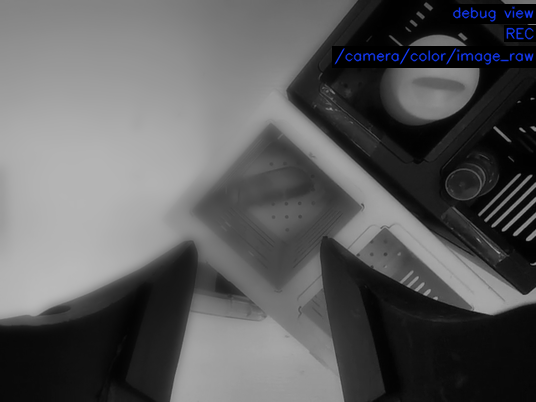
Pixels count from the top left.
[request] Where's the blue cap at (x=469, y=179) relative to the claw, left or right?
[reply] Right
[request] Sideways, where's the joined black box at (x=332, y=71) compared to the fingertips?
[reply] Right 44 mm
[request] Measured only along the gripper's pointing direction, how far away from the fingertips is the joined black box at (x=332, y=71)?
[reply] 109 mm
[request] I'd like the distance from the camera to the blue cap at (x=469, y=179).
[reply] 183 mm
